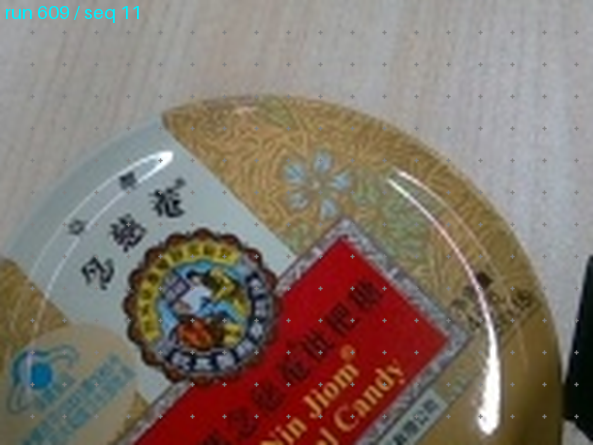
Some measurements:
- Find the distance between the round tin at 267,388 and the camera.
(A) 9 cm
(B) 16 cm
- A
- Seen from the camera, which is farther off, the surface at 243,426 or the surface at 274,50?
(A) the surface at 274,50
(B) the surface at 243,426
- A
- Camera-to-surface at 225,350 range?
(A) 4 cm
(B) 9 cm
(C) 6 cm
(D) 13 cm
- B
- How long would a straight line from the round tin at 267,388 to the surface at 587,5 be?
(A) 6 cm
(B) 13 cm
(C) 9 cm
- C
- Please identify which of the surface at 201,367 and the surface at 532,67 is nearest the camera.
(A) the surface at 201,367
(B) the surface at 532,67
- A
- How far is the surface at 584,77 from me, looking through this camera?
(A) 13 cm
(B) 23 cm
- A
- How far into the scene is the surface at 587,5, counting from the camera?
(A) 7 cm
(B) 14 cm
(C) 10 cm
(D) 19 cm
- B
